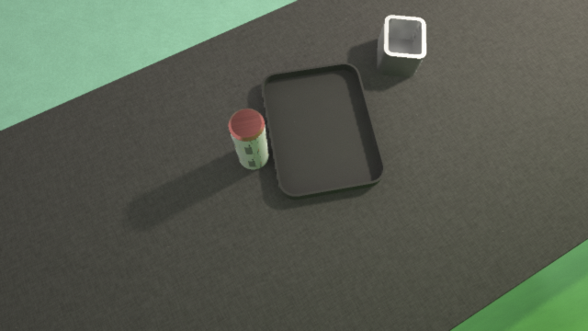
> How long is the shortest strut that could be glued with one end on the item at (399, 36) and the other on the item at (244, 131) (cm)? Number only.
26.7
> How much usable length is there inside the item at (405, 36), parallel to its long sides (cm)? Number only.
7.6
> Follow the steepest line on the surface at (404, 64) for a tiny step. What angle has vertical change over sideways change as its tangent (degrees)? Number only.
90
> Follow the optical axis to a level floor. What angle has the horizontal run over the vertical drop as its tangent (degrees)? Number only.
20
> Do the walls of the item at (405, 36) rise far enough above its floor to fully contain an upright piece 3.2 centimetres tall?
yes
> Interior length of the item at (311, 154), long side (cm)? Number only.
23.3
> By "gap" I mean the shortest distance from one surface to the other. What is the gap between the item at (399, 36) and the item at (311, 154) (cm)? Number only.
4.4
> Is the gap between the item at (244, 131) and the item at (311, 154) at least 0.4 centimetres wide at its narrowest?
yes
